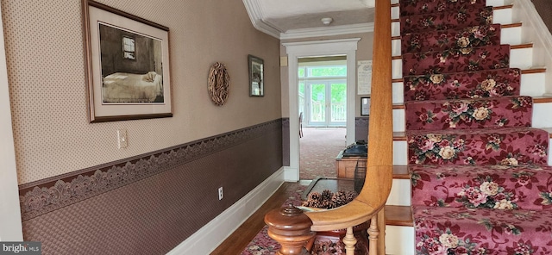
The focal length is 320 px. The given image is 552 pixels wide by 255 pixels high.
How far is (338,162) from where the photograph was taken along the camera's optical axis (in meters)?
2.98

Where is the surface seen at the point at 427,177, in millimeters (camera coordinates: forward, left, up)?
(1618, -754, -247)

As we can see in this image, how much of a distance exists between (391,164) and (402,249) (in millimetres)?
577

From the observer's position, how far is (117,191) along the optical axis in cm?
181

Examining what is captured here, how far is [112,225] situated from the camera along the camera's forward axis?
1774 millimetres

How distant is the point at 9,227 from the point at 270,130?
3.33 metres

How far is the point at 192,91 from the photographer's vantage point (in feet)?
8.29

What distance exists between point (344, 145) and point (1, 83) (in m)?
7.64

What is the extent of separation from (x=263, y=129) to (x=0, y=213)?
3.09m

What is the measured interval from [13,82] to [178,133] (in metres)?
1.14

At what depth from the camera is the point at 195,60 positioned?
256 cm

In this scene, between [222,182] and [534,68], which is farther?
[222,182]

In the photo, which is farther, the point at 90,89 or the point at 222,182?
the point at 222,182

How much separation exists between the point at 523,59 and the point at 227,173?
2.53 metres

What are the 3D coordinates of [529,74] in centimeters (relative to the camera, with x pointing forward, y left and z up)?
(210, -164, 34)

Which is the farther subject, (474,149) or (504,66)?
(504,66)

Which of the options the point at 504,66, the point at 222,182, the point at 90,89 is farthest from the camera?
the point at 222,182

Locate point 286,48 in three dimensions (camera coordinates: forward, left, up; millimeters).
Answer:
(4770, -158, 1159)

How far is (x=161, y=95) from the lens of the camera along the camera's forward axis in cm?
213

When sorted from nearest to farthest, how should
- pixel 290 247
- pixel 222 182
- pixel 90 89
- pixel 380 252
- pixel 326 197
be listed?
pixel 290 247
pixel 380 252
pixel 90 89
pixel 326 197
pixel 222 182

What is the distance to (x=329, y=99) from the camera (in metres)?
12.9

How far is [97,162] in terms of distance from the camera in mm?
1683

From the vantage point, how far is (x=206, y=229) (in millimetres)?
2725
